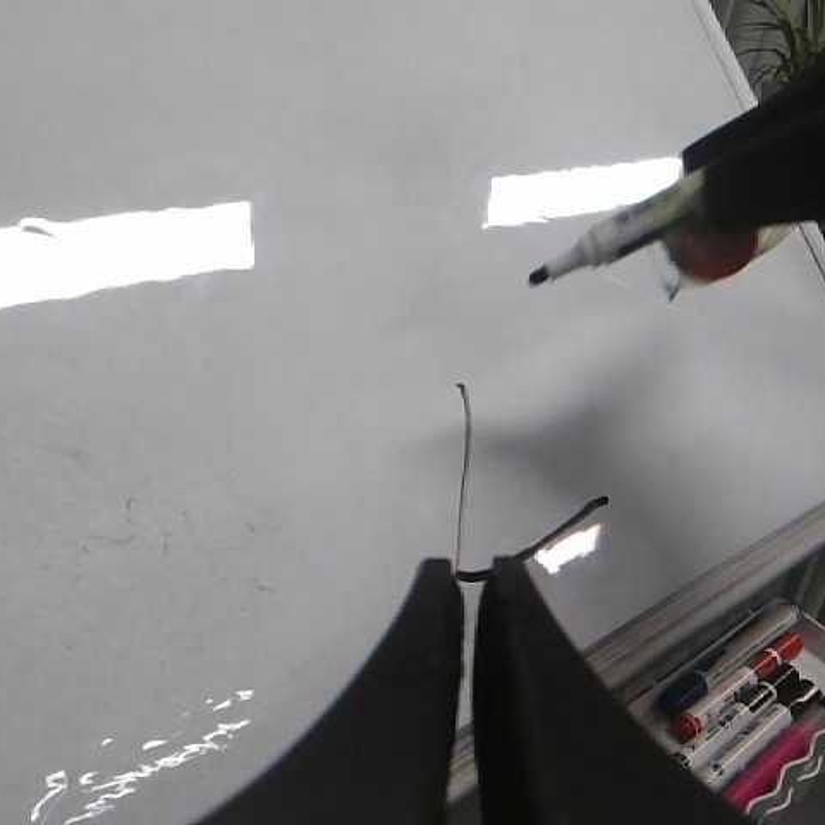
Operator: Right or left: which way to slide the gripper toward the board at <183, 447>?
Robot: The side of the gripper that the board at <183, 447> is on is the left.
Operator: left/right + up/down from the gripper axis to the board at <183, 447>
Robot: To line the gripper up with the board at <183, 447> in its own frame, it should move 8.8cm to the left and 4.0cm down.
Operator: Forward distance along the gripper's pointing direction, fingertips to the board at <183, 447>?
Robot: Only counting the approach direction, the board at <183, 447> is forward of the fingertip plane by 14.2cm.
